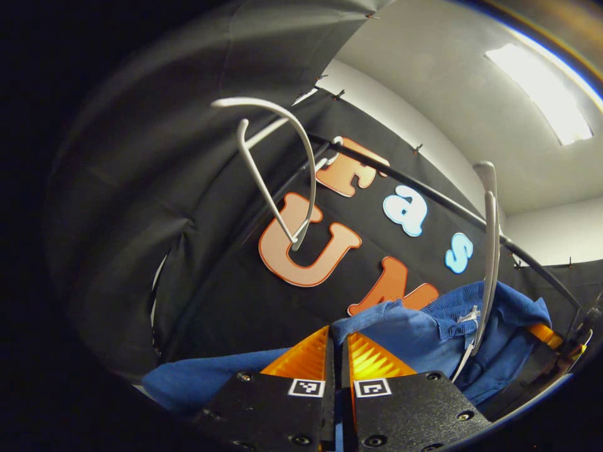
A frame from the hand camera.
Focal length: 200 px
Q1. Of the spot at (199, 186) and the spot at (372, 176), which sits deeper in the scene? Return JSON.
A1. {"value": "spot at (372, 176)"}

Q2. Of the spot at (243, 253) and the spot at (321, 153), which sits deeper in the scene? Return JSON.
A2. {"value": "spot at (243, 253)"}

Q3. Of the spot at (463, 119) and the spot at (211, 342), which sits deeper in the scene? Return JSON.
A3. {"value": "spot at (463, 119)"}

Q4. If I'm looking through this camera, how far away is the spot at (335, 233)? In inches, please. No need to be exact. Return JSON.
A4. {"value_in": 27}

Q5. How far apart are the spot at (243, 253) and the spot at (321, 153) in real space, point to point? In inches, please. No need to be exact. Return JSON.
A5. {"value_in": 20}

